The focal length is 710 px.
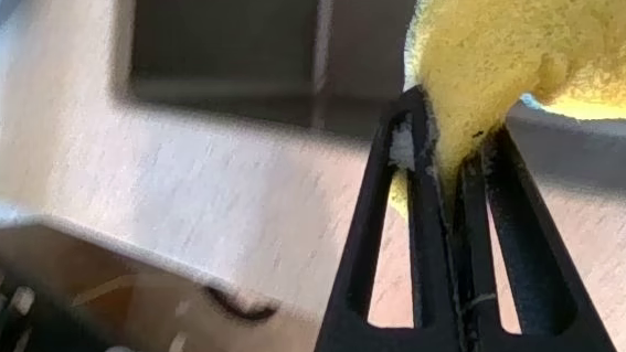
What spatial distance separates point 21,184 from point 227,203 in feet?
0.786

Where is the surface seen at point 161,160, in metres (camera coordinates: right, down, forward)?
(-0.100, -0.011, 0.489)

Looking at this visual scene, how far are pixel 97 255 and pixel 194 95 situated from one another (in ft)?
4.567

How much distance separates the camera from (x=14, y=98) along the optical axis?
0.605 metres

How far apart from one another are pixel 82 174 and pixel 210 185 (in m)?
0.139

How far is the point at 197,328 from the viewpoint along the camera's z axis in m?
1.843

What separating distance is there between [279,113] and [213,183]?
0.095 m

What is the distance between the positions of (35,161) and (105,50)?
123 mm

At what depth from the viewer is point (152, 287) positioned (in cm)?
192.9

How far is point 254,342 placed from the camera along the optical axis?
5.682 feet

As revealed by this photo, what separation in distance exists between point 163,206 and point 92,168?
84 millimetres

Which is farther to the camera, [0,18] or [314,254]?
[0,18]

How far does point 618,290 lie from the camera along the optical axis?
29.9 centimetres

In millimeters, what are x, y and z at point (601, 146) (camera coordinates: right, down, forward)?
(190, -20, 454)

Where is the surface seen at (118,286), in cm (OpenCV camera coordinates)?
(-49.5, 28.1, 189.4)

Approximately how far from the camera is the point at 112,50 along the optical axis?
0.521m

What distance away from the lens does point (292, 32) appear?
2.140 ft

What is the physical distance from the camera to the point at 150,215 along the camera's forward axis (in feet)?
1.635

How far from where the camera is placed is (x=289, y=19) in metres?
0.648
